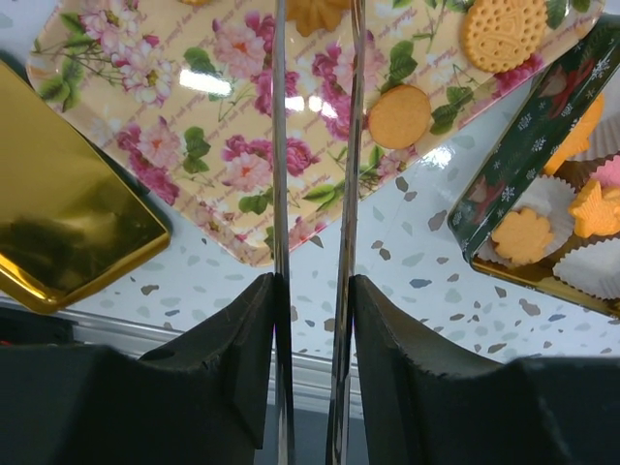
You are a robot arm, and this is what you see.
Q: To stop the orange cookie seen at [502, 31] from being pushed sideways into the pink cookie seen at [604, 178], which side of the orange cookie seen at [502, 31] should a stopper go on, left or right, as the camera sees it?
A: right
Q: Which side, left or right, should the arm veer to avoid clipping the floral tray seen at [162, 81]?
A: right
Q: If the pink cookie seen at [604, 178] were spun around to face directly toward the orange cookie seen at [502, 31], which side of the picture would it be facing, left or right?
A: left
